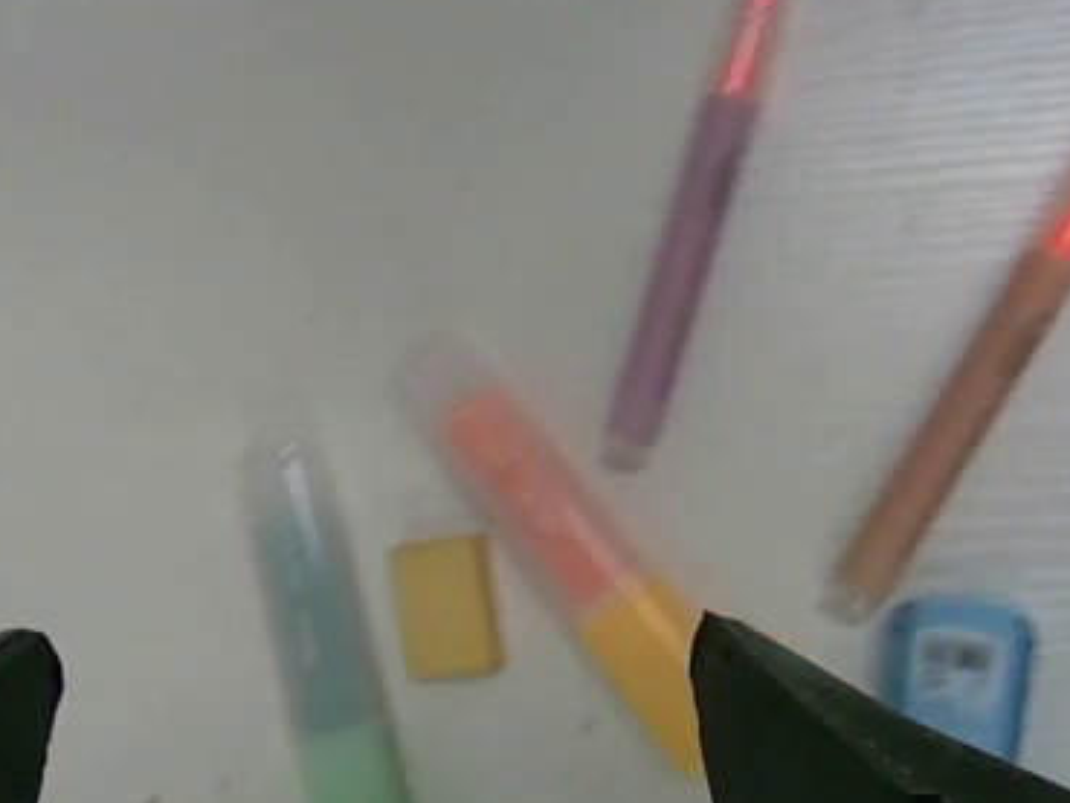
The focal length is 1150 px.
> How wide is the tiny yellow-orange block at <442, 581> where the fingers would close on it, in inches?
0.9 in
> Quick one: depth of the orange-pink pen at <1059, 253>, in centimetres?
22.1 cm
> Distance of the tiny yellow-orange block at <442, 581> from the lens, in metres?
0.269 m
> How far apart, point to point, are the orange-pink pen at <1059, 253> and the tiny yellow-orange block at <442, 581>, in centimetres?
14.5 cm
